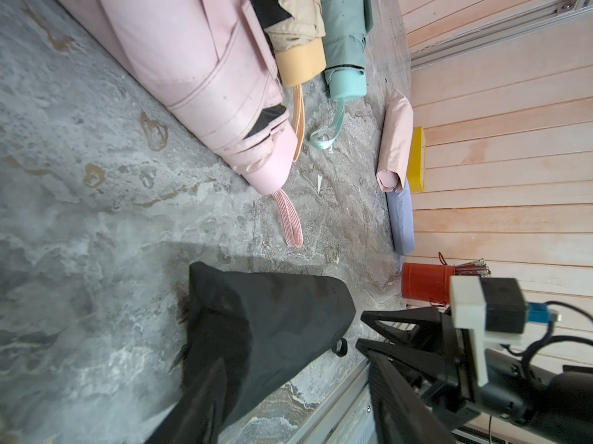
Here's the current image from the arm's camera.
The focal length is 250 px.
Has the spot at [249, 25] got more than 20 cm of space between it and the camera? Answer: no
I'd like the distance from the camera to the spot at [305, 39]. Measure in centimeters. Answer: The spot at [305, 39] sits about 18.0 cm away.
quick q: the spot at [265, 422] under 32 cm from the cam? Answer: yes
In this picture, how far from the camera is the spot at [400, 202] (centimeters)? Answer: 47.1 cm or so.
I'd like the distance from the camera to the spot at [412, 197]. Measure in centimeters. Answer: Estimated at 79.0 cm.
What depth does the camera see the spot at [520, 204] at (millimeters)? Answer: Close to 650 mm.
